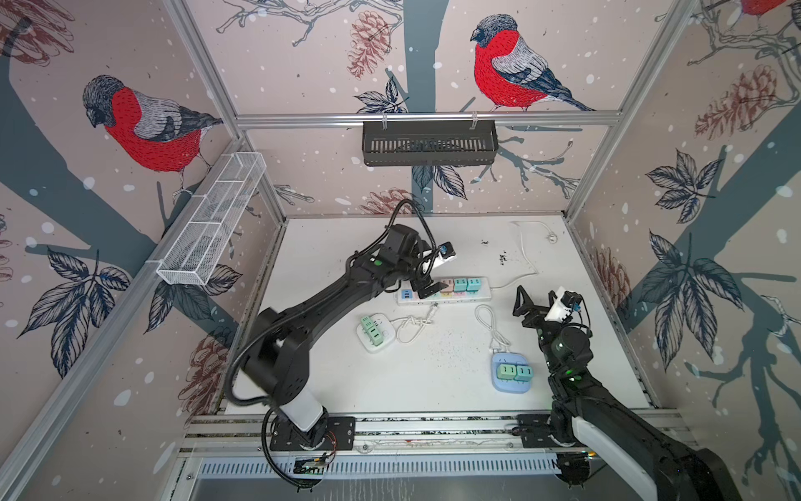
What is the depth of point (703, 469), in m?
0.45
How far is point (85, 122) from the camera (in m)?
0.55
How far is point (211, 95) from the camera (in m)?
0.86
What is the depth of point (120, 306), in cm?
57.6
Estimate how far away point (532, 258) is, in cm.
109.2
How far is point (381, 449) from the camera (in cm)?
72.9
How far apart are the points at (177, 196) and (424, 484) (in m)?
0.91
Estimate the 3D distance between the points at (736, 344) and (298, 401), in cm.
86.2
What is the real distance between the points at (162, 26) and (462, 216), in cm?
105.0
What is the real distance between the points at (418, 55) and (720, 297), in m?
0.92
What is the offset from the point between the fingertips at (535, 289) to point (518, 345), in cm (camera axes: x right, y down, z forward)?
-2.1, 17.2, 6.6
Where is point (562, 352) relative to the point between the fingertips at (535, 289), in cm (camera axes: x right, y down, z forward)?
-1.8, 10.3, -18.4
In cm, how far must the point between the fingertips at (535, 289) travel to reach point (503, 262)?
27.0
